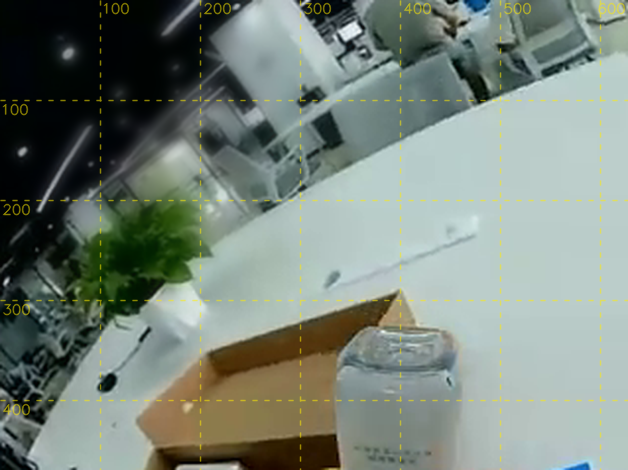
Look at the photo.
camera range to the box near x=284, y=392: 15.5 inches
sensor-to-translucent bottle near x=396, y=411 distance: 3.3 inches
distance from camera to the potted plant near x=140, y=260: 34.0 inches
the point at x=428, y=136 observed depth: 40.0 inches
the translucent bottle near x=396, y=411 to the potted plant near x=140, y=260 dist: 34.6 inches
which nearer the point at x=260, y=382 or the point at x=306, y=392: The point at x=306, y=392
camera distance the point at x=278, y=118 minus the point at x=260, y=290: 193.0 inches
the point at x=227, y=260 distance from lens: 49.1 inches
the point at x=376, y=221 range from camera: 30.5 inches
